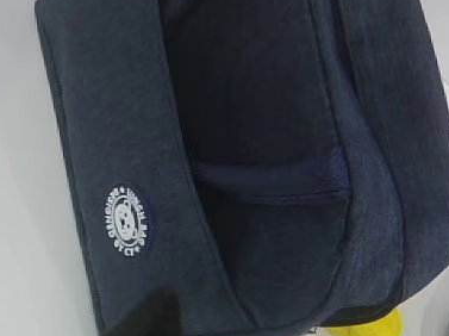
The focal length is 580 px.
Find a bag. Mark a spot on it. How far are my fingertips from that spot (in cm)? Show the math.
Where the fingertips would meet: at (323, 329), depth ≈ 12.0 cm
Bag: at (266, 111), depth ≈ 23.3 cm
Forward = object depth - fingertip depth = 23.3 - 12.0 = 11.3 cm
Right of the fingertips ≈ -2.1 cm
Down from the fingertips ≈ -5.7 cm
Straight-line distance = √(forward² + right² + down²) = √(11.3² + (-2.1)² + (-5.7)²) = 12.8 cm
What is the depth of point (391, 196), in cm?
24.1
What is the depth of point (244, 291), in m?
0.247
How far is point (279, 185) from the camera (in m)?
0.224
